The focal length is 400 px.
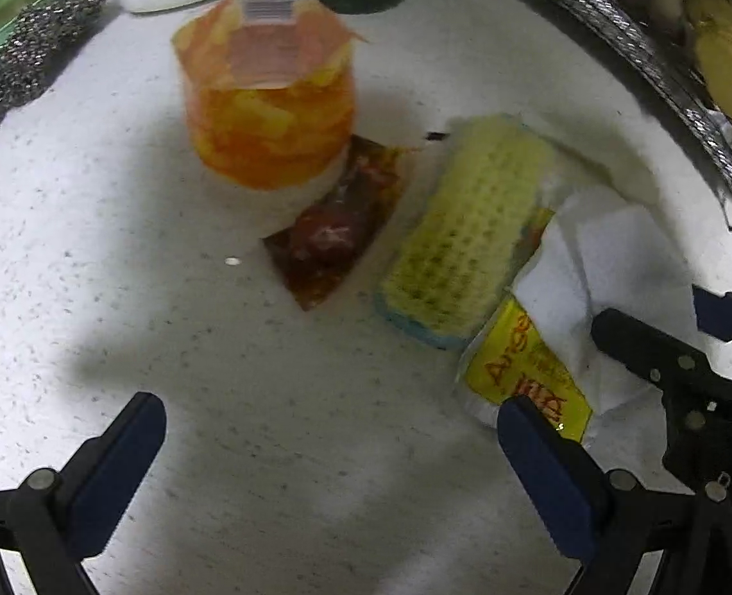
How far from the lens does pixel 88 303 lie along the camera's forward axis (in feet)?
0.364

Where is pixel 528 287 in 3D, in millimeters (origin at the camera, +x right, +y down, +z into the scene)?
(55, -3, 124)

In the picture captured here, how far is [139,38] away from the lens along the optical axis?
0.138m

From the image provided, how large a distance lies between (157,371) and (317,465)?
0.191 feet

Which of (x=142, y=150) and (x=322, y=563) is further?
(x=142, y=150)

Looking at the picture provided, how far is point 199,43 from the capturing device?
0.086 m

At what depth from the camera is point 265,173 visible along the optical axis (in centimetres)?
11.8

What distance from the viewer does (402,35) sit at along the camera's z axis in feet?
0.508

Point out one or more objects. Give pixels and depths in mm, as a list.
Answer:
- yellow packet (522,369): 120 mm
- dark red sachet (342,228): 122 mm

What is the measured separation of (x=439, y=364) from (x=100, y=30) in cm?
22.9

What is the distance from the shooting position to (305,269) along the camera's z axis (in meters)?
0.122

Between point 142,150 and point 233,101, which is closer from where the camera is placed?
point 233,101

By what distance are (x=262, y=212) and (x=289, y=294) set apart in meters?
0.030

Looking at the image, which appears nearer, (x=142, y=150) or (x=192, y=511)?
(x=192, y=511)

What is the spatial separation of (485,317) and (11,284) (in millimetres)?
173

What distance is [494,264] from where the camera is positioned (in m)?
0.115

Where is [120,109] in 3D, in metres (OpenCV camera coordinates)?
(-0.102, -0.079, 0.128)

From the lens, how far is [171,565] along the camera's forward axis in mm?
96
